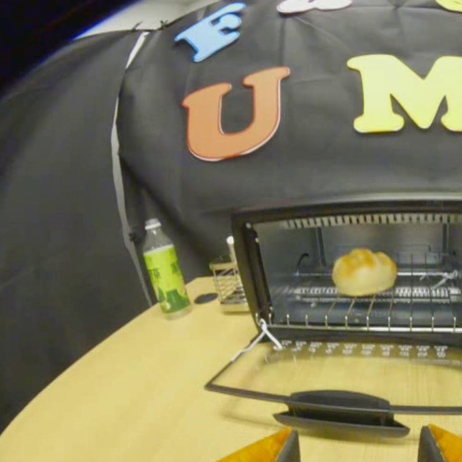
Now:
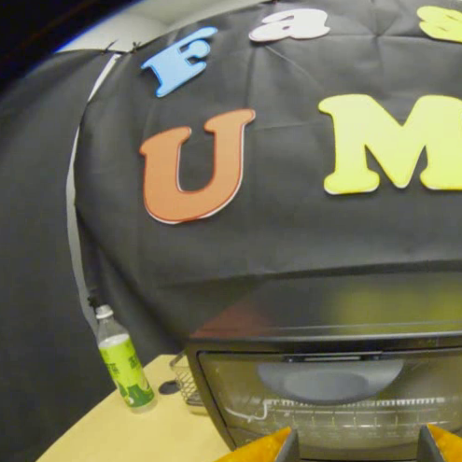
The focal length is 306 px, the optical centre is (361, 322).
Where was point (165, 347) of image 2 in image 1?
[203, 270]
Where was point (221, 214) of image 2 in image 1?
[260, 150]
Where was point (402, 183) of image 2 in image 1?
[425, 124]
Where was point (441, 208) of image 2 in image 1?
[460, 147]
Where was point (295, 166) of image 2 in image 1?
[327, 111]
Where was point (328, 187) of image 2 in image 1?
[357, 126]
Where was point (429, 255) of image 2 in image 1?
[451, 186]
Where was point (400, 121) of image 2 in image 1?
[422, 76]
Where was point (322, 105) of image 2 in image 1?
[350, 62]
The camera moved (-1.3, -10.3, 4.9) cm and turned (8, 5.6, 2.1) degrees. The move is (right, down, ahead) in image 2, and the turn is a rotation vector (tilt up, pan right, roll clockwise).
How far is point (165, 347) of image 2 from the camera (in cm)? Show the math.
In image 1: (203, 270)
Lens distortion: too large to triangulate
Depth by eye ≈ 67.7 cm
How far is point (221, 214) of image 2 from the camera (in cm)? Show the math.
In image 1: (260, 150)
Lens distortion: too large to triangulate
Depth by eye ≈ 56.8 cm
